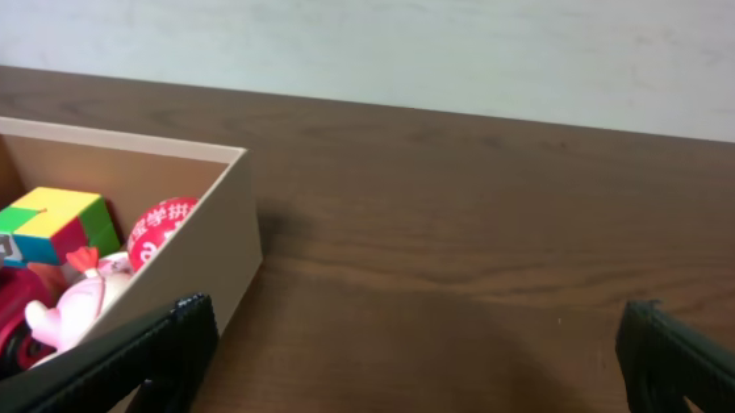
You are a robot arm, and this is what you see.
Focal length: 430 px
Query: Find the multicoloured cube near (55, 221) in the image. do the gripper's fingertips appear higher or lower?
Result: In the image, the gripper's fingertips appear lower than the multicoloured cube near (55, 221).
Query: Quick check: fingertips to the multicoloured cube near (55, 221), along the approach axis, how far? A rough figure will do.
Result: Something like 17 cm.
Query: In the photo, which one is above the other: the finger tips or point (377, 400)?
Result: In the photo, the finger tips are above point (377, 400).
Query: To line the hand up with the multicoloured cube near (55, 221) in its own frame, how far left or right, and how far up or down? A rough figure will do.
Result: Move the gripper 24 cm to the left and 8 cm down.
